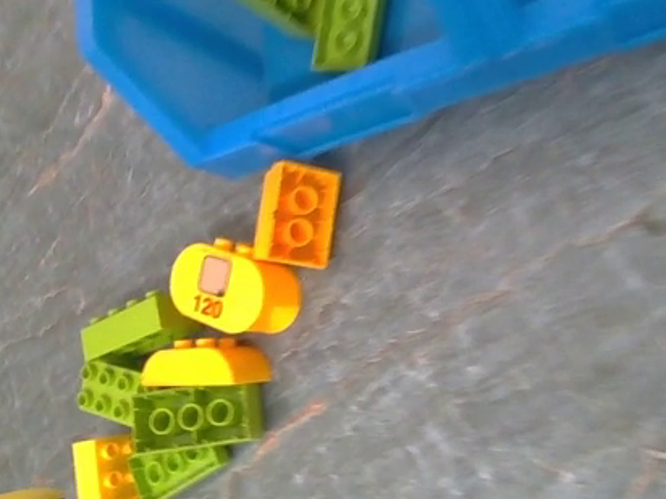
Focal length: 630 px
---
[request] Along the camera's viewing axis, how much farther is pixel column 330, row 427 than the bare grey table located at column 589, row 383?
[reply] Around 0.064m.
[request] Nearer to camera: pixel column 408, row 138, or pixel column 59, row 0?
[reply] Pixel column 408, row 138.
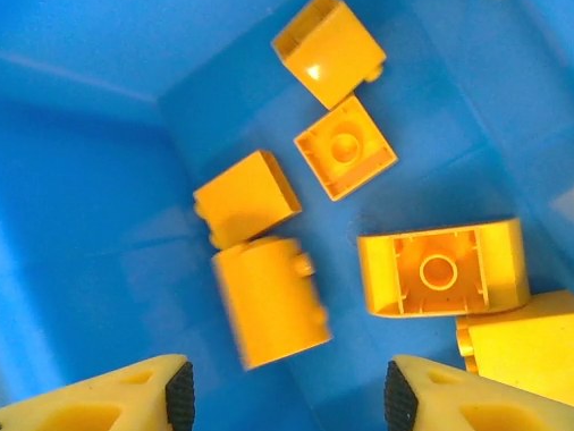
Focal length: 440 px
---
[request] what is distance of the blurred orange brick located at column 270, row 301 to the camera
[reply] Around 0.176m.
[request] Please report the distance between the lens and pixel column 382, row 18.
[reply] Around 0.186m.
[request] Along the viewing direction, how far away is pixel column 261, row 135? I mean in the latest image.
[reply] Around 0.208m.
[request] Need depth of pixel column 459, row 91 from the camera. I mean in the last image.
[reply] Around 0.176m.
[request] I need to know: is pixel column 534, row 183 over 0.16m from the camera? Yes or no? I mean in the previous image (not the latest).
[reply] Yes.
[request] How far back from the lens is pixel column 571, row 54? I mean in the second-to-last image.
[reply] Around 0.238m.
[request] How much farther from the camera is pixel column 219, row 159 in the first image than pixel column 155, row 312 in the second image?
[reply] 0.146m.
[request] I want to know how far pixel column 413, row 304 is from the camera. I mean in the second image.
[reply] Around 0.168m.
